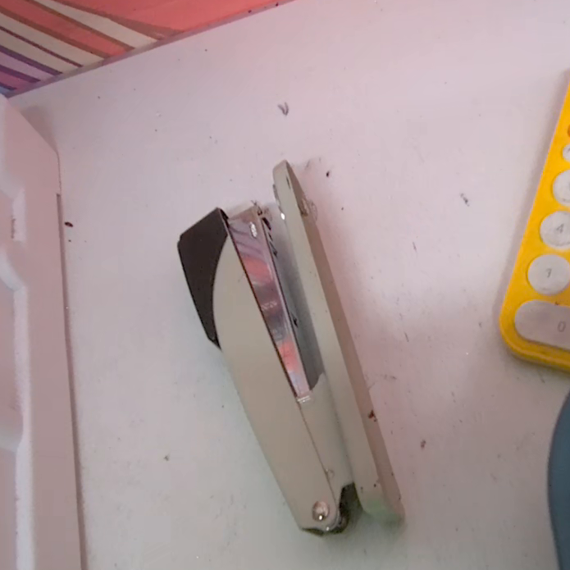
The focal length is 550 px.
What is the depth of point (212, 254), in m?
0.24
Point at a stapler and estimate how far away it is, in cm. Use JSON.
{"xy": [257, 271], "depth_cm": 23.2}
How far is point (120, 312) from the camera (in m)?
0.27
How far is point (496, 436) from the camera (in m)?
0.21
